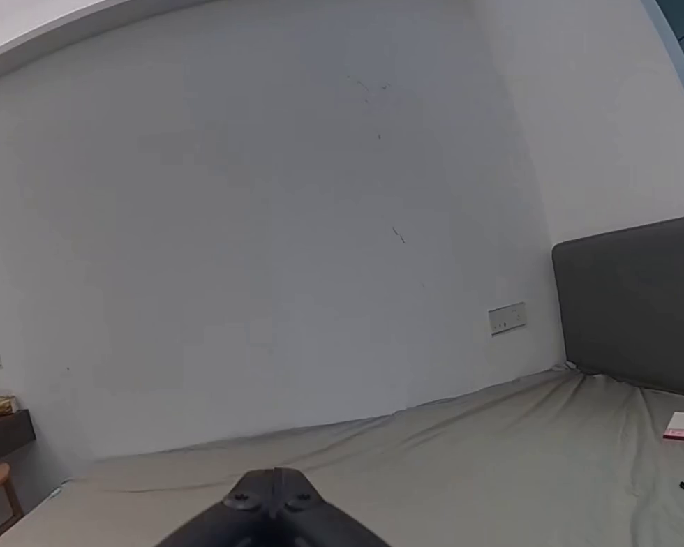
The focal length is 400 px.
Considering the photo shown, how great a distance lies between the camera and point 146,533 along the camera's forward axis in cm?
72.9

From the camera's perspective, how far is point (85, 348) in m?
1.282

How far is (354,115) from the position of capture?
4.879ft

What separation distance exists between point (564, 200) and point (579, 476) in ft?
3.539

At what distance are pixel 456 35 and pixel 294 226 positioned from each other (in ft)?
3.855

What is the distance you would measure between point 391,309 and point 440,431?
0.479 m

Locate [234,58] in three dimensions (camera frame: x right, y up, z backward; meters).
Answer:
(-0.408, 0.891, -1.440)

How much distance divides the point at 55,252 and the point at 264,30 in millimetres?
1267

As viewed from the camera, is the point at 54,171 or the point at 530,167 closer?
the point at 54,171

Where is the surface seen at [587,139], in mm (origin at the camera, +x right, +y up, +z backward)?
(906, 490, -1241)

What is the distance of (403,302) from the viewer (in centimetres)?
146.0

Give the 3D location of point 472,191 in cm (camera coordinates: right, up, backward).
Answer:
(52.8, 32.8, -153.1)

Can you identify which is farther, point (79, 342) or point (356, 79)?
point (356, 79)

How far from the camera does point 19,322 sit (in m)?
1.242

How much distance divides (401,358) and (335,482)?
59.8 centimetres

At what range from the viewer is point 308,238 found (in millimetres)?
1428

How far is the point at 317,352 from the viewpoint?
4.608 feet

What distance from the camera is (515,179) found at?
5.130ft

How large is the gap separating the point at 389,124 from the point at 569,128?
0.703m

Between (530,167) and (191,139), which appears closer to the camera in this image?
(191,139)

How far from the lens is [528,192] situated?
156.8 centimetres
